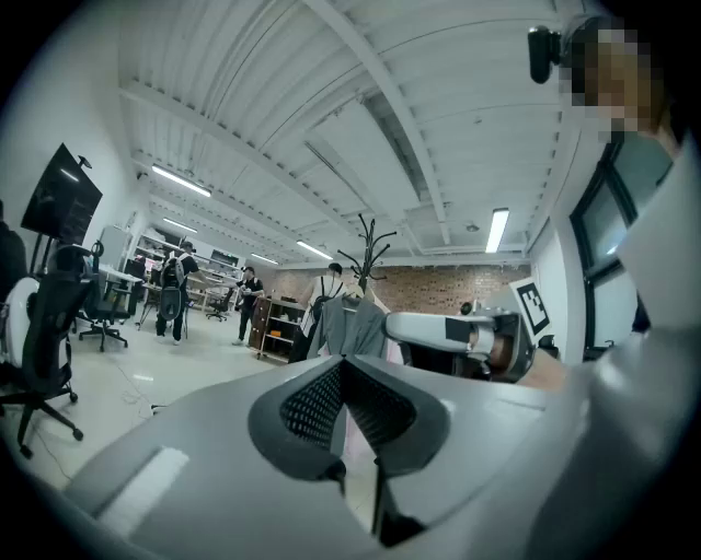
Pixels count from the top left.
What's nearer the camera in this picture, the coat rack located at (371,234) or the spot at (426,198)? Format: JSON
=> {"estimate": "coat rack located at (371,234)"}
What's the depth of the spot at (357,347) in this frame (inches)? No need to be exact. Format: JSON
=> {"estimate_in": 30}
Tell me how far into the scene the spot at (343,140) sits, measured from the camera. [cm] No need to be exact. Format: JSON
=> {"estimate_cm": 125}
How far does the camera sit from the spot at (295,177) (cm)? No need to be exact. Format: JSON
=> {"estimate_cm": 226}
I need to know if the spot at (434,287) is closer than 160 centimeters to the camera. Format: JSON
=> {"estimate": false}
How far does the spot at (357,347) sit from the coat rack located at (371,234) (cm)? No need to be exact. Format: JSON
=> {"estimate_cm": 69}
